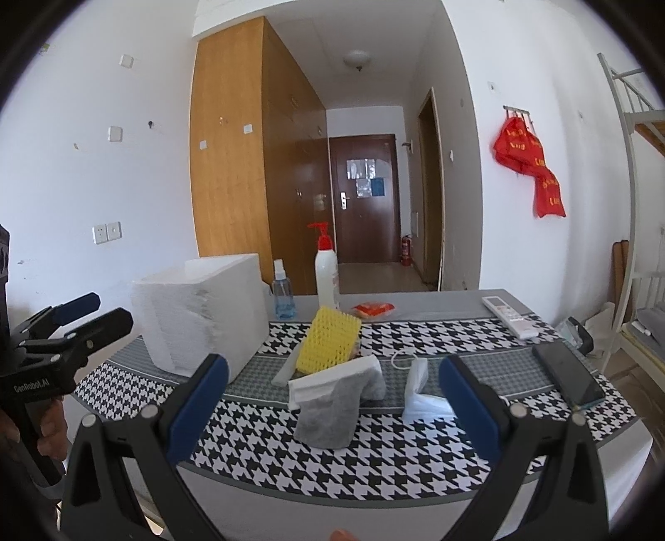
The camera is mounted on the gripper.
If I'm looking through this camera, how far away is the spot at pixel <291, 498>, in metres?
approximately 0.169 m
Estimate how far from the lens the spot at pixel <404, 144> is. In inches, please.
approximately 124.5 in
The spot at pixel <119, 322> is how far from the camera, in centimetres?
approximately 12.1 cm
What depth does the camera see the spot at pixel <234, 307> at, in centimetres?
approximately 35.6 cm
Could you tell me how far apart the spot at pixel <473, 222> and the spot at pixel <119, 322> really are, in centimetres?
approximately 164.5 cm
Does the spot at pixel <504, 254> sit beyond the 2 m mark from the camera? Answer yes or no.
no
